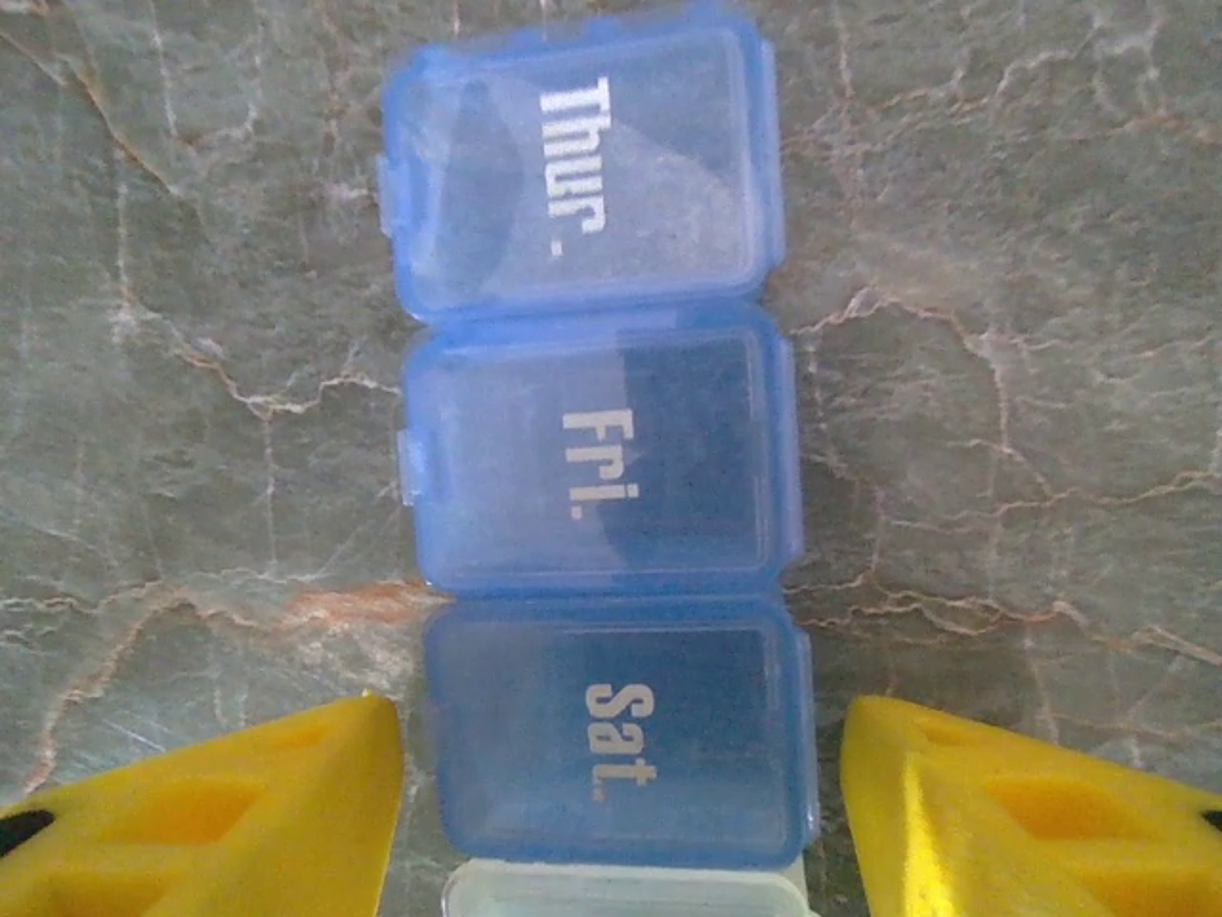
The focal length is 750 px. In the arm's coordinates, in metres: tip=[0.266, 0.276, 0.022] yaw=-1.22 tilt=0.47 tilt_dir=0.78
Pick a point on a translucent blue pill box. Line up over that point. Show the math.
Translucent blue pill box: pixel (613, 730)
Going straight down, the gripper lands at: (621, 733)
Error right in the picture ≈ 0.001 m
Error up in the picture ≈ 0.005 m
Picture right, in the arm's axes = (cos(yaw), sin(yaw)) = (cos(-1.22), sin(-1.22)) = (0.344, -0.939)
Picture up, in the arm's axes = (-sin(yaw), cos(yaw)) = (0.939, 0.344)
Move = error right × picture right + error up × picture up = 0.001 × (0.344, -0.939) + 0.005 × (0.939, 0.344) = (0.005, 0.001) m
Goal = tip + move = (0.266, 0.276) + (0.005, 0.001) = (0.271, 0.277) m
Distance to move = √(0.005² + 0.001²) = 0.005 m
Lined up before the move (within 0.02 m)? 0.005 < 0.02, so yes
